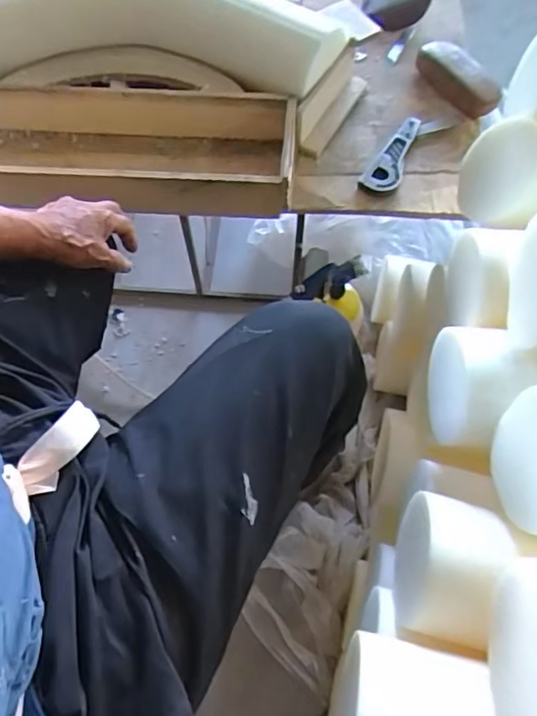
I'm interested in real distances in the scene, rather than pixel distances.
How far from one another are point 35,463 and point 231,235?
836mm

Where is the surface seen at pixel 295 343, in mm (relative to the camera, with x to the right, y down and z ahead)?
(23, -12, 456)

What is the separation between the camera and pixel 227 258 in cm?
118.4

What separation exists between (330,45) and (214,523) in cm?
68.2

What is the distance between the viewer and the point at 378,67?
2.955ft

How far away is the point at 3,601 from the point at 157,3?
795 millimetres

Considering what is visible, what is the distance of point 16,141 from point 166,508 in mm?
703

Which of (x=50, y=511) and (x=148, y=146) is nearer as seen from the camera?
(x=50, y=511)

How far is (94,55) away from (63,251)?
17.92 inches

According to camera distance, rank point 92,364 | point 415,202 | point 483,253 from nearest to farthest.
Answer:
point 483,253, point 415,202, point 92,364

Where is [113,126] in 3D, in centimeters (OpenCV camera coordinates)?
(-23.8, -35.5, 81.7)

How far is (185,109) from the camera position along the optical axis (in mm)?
781

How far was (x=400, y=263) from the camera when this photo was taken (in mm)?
1020

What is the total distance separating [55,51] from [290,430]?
0.739m

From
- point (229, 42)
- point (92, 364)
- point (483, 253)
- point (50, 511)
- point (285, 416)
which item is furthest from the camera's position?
point (92, 364)

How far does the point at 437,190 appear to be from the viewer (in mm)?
781

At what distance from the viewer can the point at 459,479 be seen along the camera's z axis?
2.127ft

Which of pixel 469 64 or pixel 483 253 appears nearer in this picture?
pixel 483 253

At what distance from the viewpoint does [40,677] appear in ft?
1.021

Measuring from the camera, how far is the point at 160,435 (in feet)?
1.447

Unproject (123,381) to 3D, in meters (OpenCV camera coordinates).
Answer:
(-0.286, 0.047, 1.052)

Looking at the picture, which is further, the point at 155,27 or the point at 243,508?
the point at 155,27

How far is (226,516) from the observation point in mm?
391
